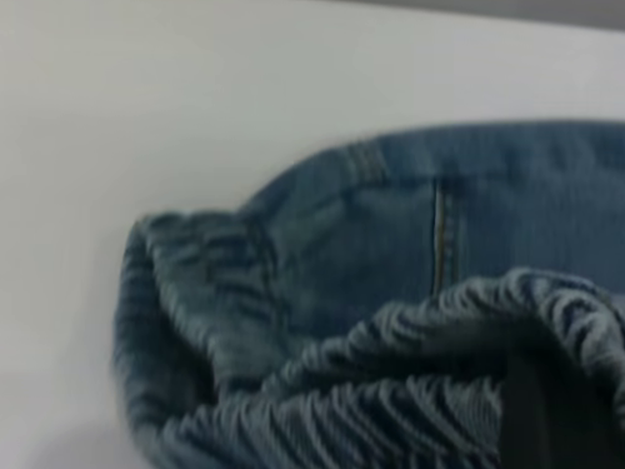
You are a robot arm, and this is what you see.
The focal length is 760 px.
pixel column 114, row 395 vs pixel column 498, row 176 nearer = pixel column 114, row 395
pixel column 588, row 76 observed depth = 0.354 meters
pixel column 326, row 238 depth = 0.296 meters
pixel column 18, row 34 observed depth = 0.306 meters
